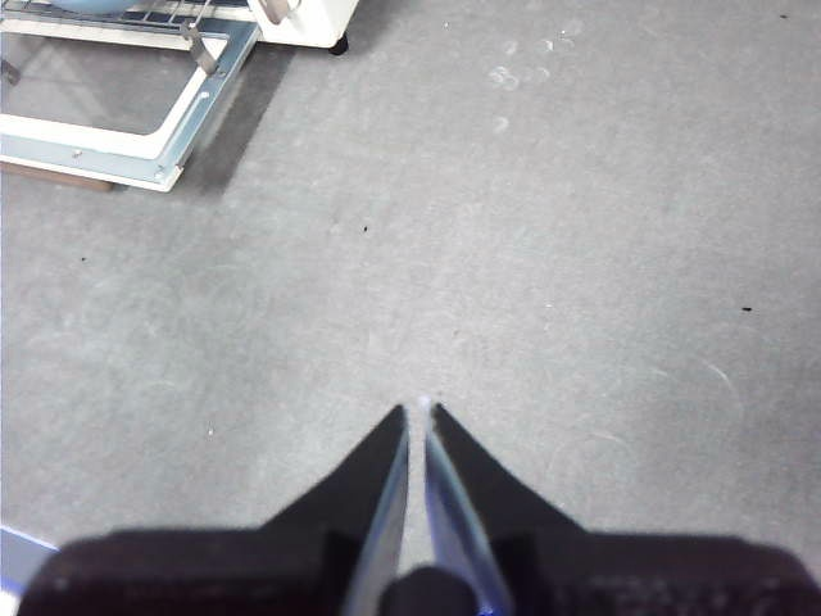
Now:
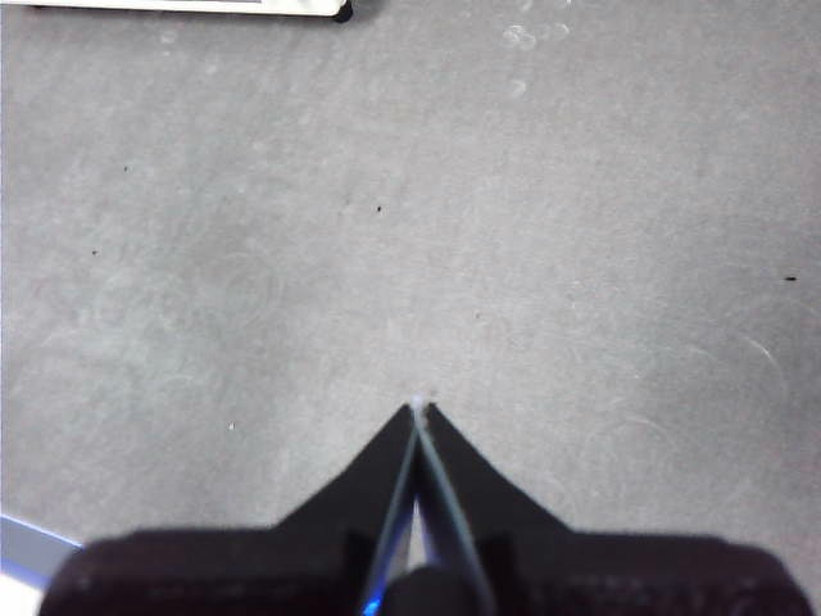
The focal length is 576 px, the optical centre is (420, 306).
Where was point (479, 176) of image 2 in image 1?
[461, 203]
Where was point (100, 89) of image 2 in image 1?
[99, 103]
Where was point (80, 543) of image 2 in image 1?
[51, 544]
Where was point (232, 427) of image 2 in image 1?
[212, 433]
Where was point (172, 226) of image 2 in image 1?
[162, 236]
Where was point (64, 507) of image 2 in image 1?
[37, 508]
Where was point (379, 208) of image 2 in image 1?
[365, 228]
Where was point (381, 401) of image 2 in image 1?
[361, 411]
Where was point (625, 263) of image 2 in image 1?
[595, 289]
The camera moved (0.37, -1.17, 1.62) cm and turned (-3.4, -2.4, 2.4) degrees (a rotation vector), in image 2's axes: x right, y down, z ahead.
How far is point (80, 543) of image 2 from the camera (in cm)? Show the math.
In image 1: (51, 544)
Lens distortion: small
Without the rotation = (51, 544) rotated by (3.4, 2.4, -2.4) degrees = (101, 514)
Disparity in y = 514 - 543 = -29 px
Pixels from centre = 514 - 306 = 208 px
Depth = (focal length × move down - pixels from centre × move ahead) / disparity = (576 × (-1.17) - 208 × 1.62) / (-29) = (-673.92 - 336.96) / (-29) = -1010.88 / (-29) = 34.9 cm
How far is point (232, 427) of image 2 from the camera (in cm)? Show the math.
In image 1: (212, 433)
Lens distortion: small
Without the rotation = (212, 433) rotated by (3.4, 2.4, -2.4) degrees = (246, 404)
Disparity in y = 404 - 427 = -23 px
Pixels from centre = 404 - 306 = 98 px
Depth = (focal length × move down - pixels from centre × move ahead) / disparity = (576 × (-1.17) - 98 × 1.62) / (-23) = (-673.92 - 158.76) / (-23) = -832.68 / (-23) = 36.2 cm
